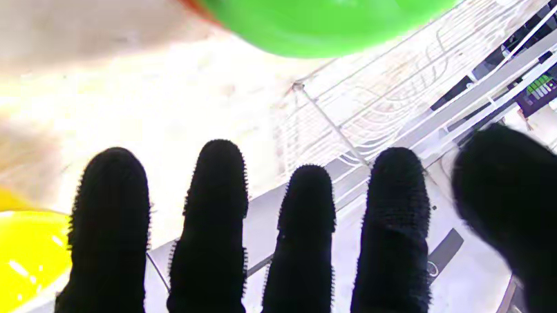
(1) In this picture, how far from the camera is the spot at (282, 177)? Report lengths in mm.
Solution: 567
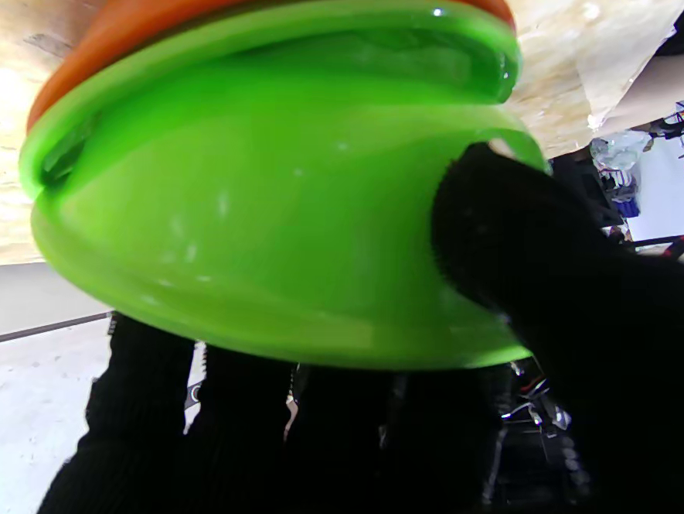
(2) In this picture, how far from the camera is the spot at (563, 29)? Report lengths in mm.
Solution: 280
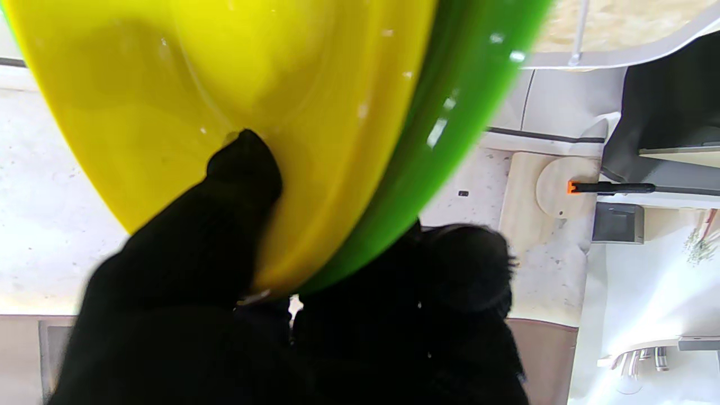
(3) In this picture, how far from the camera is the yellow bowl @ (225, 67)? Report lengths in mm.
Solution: 118
